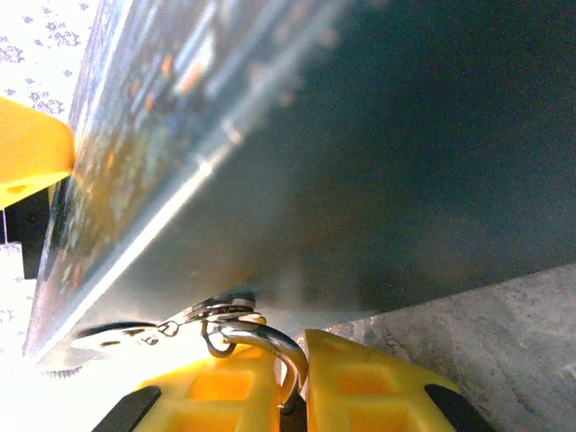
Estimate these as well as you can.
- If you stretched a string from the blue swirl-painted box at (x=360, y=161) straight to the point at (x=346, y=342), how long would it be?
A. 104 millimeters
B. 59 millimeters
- B.
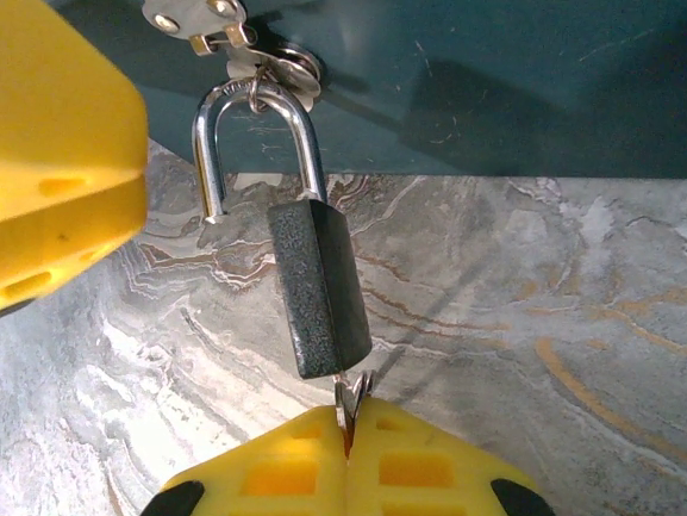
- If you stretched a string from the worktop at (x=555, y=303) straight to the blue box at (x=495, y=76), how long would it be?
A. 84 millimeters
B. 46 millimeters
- B.
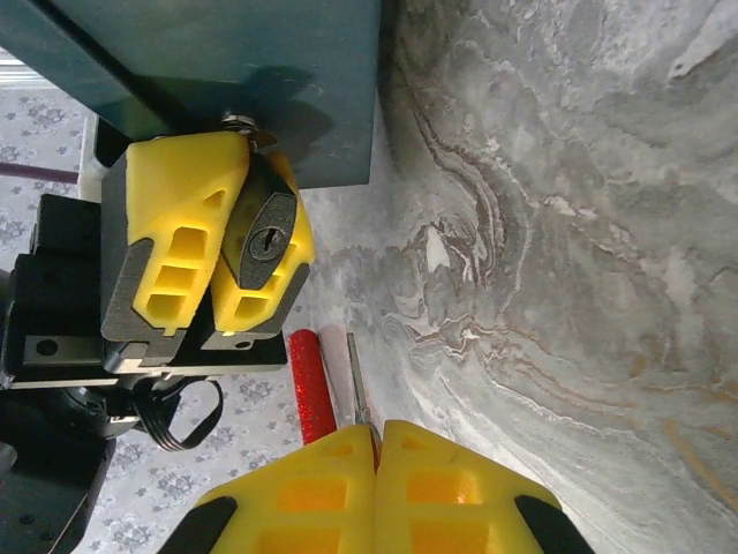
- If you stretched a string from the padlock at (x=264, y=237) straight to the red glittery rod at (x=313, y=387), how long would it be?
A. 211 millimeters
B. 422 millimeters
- B.
